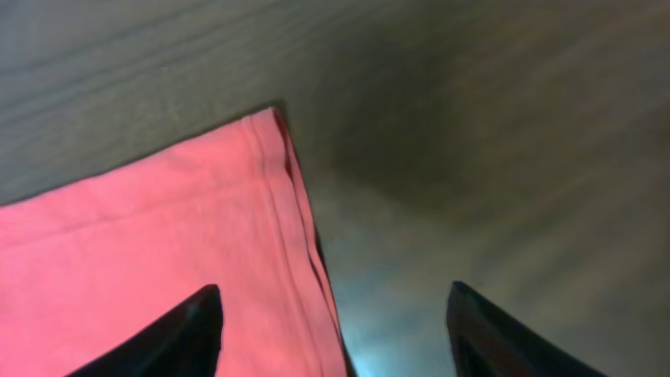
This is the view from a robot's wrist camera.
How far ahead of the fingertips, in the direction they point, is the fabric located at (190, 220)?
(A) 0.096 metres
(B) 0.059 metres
(A)
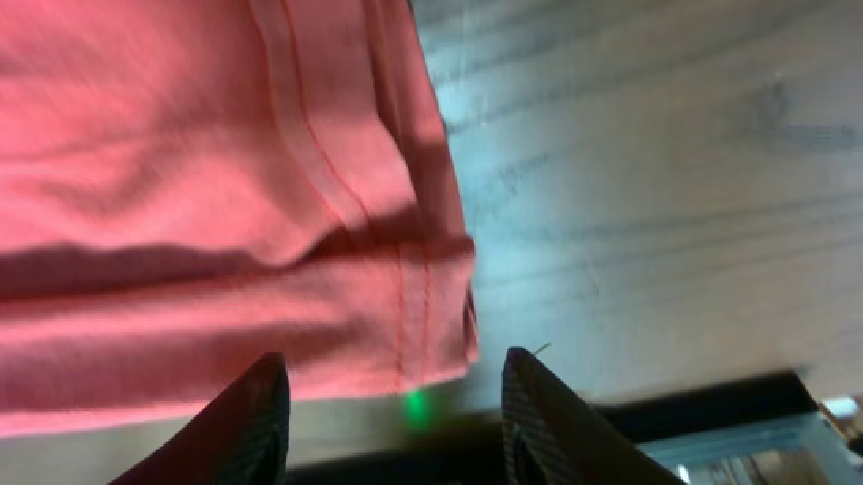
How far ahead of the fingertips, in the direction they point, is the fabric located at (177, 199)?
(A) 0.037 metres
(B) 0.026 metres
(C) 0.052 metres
(B)
